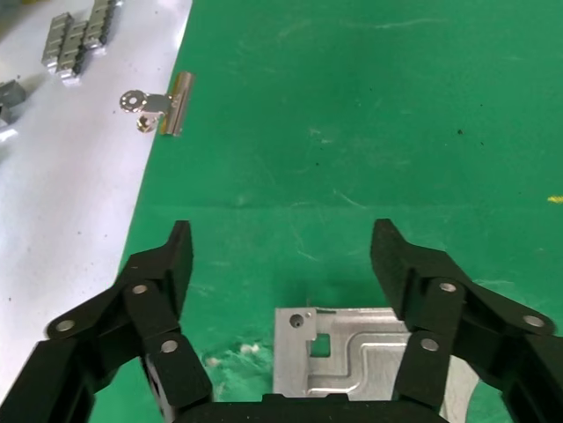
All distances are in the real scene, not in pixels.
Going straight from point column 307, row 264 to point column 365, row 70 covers eighteen centimetres.
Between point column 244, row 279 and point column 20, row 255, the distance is thirty-two centimetres.
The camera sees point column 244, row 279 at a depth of twenty-six centimetres.
